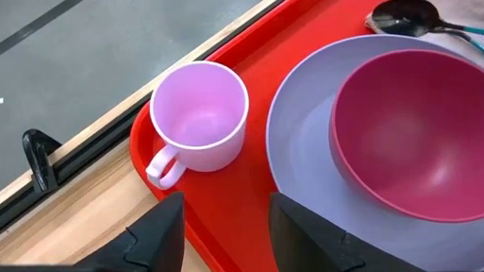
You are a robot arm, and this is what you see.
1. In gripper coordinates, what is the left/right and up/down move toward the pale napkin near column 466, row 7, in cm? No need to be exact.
right: 30 cm, up: 10 cm
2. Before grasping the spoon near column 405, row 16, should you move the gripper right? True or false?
true
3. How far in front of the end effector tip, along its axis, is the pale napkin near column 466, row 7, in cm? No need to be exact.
30 cm
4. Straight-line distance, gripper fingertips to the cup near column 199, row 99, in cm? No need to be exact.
23 cm
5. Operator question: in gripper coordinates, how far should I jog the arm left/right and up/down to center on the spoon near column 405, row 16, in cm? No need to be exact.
right: 23 cm, up: 9 cm
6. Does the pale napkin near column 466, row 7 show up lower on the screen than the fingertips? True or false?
false
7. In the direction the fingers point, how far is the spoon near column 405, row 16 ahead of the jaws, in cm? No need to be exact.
30 cm
